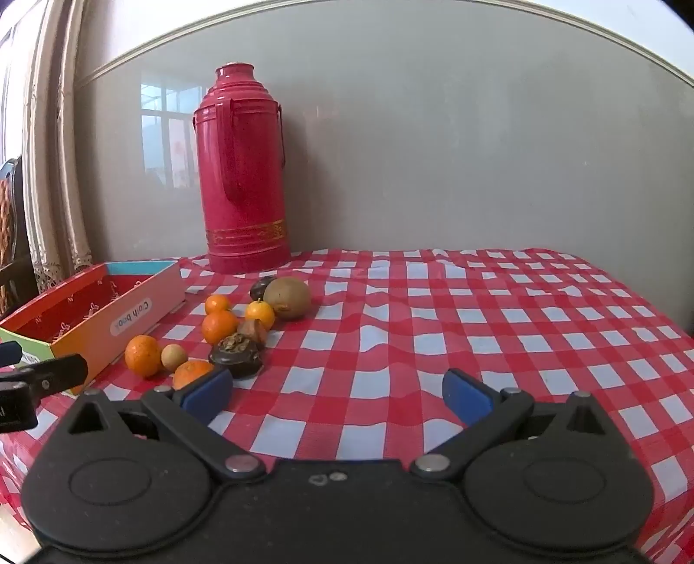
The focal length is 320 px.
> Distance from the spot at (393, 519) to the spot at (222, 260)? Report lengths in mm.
515
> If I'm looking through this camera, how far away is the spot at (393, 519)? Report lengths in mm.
42
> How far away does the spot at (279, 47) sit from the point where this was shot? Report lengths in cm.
49.5
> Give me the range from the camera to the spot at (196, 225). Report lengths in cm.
65.7
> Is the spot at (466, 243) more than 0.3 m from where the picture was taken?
yes
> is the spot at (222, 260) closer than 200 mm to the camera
no
